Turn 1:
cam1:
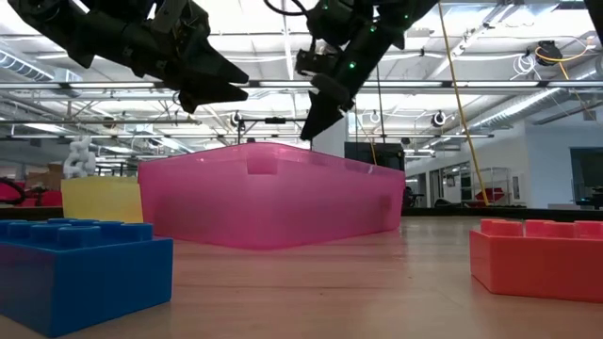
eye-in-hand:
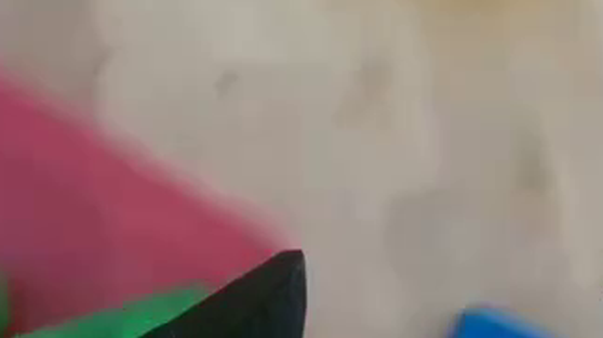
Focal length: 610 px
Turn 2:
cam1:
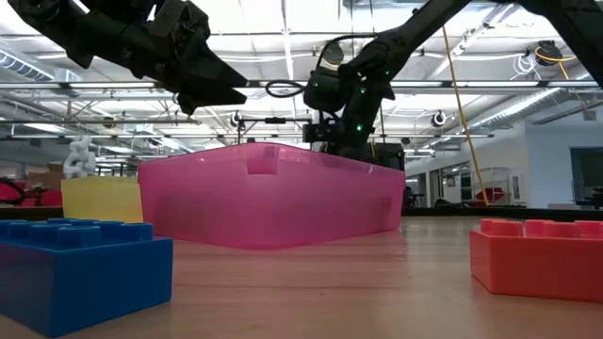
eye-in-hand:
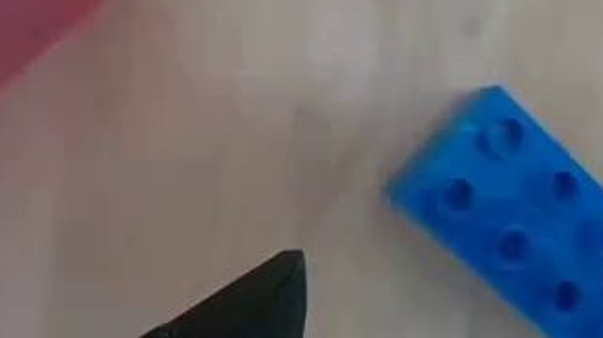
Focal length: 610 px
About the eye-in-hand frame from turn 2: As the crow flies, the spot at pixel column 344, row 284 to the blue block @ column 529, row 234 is 4.3 cm.
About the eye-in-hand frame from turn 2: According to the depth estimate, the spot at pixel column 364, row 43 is 13.7 cm from the camera.
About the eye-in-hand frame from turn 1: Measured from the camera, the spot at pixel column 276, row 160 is 25.2 cm away.
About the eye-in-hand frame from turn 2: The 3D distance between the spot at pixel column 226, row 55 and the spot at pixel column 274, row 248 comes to 4.4 cm.
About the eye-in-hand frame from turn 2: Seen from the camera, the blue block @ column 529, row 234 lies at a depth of 11.9 cm.
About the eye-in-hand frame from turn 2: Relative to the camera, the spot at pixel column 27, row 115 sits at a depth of 13.3 cm.
